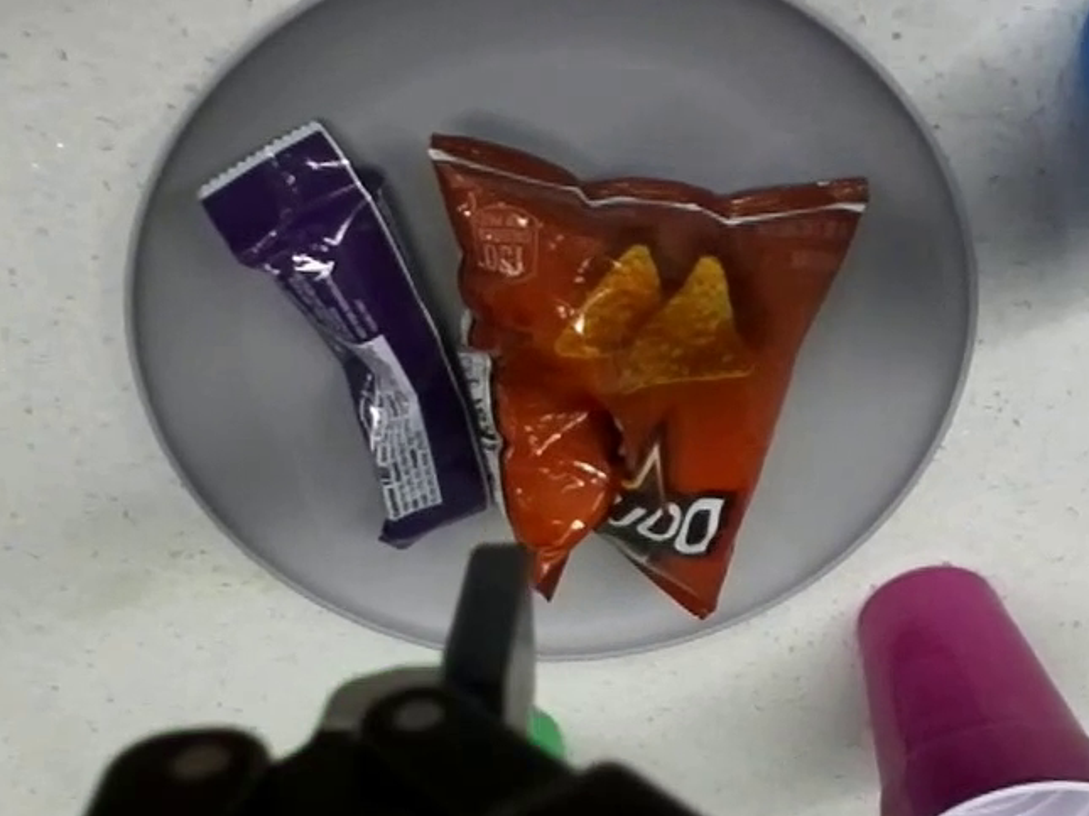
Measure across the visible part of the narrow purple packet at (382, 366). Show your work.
Real span ≈ 13.4 cm
Opposite edges: (264, 147), (463, 516)
Span in the image = sqrt((463 - 264)^2 + (516 - 147)^2) = 419 px
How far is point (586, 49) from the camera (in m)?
0.346
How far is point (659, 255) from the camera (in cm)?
34.0
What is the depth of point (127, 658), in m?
0.477
